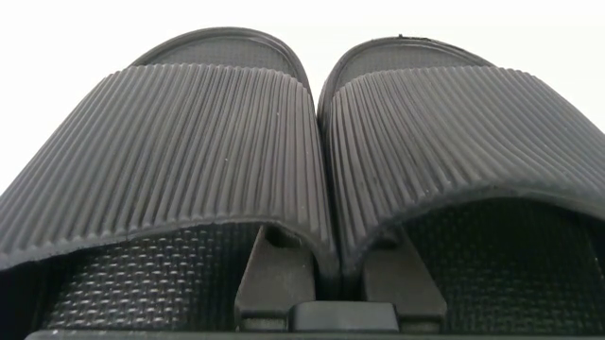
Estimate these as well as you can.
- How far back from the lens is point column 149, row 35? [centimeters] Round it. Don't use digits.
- twenty-three centimetres
